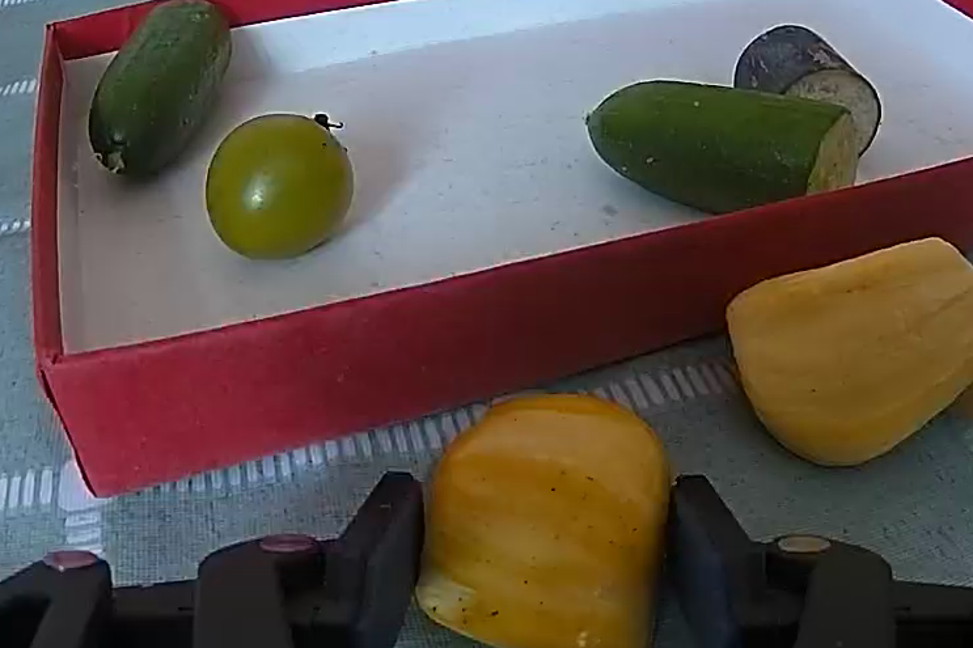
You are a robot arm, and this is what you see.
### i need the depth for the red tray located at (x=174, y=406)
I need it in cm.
Estimated at 16.3 cm.

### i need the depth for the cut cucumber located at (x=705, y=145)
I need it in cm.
Estimated at 23.8 cm.

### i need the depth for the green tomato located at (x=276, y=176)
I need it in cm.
Estimated at 21.6 cm.

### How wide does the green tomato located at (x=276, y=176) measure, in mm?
35 mm

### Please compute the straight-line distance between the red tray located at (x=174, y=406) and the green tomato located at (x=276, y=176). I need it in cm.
Roughly 6.9 cm in a straight line.

